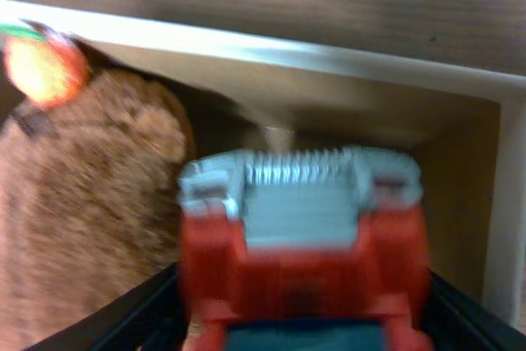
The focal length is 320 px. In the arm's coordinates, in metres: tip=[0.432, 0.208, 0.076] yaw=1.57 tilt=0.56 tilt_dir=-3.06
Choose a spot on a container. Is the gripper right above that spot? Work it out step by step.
Container: pixel (333, 97)
Where the gripper would land: (296, 290)
Gap right in the picture: about 0.012 m
Gap up in the picture: about 0.063 m
Picture right, in the arm's axes = (cos(yaw), sin(yaw)) = (cos(1.57), sin(1.57)) = (0.001, 1.000)
Picture up, in the arm's axes = (-sin(yaw), cos(yaw)) = (-1.000, 0.001)
Move = gap right * picture right + gap up * picture up = 0.012 * (0.001, 1.000) + 0.063 * (-1.000, 0.001) = (-0.063, 0.012) m
New position = tip + move = (0.432, 0.208) + (-0.063, 0.012) = (0.369, 0.220) m
Distance to move = sqrt((-0.063)^2 + 0.012^2) = 0.064 m
Lined up (within 0.02 m)? 0.064 >= 0.02, so no
